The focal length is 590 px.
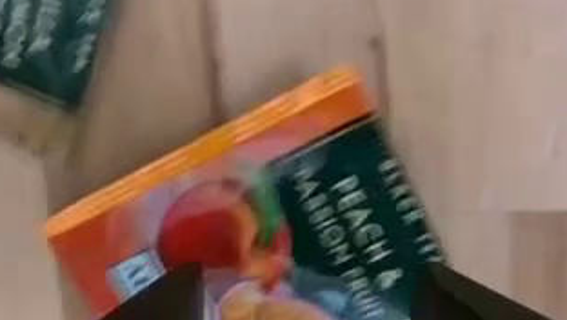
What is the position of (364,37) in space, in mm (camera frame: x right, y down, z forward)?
(16, -24, 116)

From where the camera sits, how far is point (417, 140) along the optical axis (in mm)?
118

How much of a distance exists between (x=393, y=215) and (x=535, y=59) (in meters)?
0.04

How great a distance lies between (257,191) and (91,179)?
0.124ft

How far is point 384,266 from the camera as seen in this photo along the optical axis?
11.9 centimetres

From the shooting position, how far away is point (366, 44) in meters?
0.12

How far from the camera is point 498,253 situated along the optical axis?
12.0cm

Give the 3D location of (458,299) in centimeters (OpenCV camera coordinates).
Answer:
(2.6, 2.1, 8.7)

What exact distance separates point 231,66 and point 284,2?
0.02m

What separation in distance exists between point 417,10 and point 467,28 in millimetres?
10

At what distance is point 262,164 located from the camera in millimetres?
118

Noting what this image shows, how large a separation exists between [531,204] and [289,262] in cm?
4.9

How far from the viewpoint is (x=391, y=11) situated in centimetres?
11.5

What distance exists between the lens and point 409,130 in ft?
0.39

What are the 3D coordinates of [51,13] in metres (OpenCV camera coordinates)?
(-0.048, -0.030, 0.120)

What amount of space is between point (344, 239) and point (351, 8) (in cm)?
4.5

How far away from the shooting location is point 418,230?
11.7 cm

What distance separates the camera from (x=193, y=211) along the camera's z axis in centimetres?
12.1
